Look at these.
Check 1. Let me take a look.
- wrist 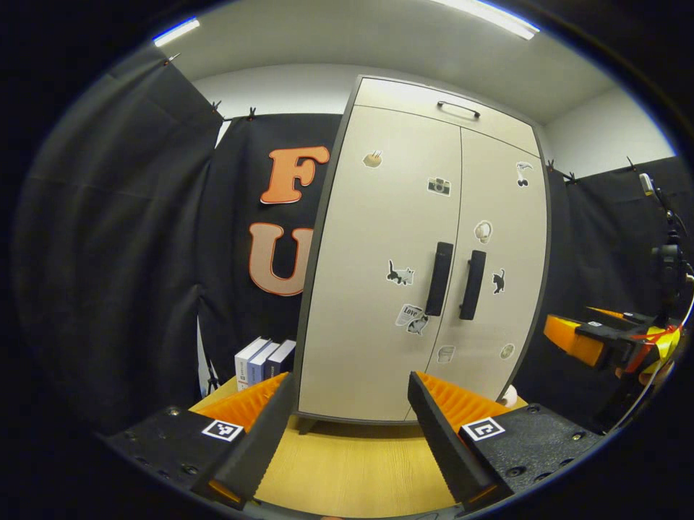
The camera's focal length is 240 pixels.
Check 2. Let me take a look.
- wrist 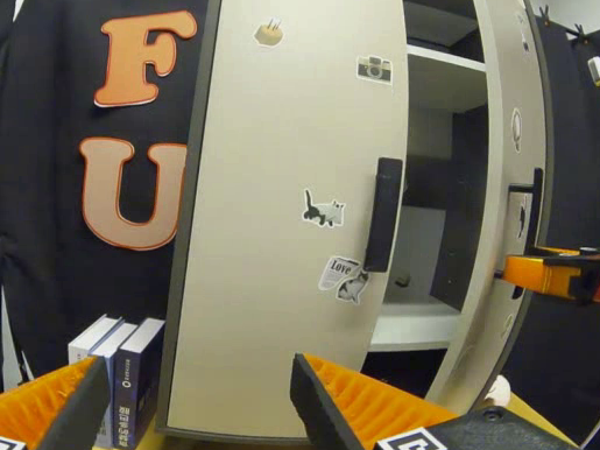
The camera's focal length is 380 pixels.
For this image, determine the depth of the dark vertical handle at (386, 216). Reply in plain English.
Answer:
16.5 inches or so.
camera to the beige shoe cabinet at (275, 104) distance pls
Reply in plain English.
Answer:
The camera is 16.5 inches from the beige shoe cabinet at (275, 104).
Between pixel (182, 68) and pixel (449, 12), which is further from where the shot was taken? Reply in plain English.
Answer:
I'd go with pixel (182, 68).
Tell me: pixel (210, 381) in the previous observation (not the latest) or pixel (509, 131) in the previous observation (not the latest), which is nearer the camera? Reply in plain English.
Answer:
Pixel (509, 131) in the previous observation (not the latest) sits closer.
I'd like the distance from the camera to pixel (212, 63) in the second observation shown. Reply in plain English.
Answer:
Around 15.8 inches.
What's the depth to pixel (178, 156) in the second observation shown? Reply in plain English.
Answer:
Maybe 33.7 inches.
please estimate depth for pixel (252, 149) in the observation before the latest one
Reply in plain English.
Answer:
About 36.2 inches from the camera.
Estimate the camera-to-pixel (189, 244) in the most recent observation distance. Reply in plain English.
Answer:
It's roughly 16.6 inches from the lens.
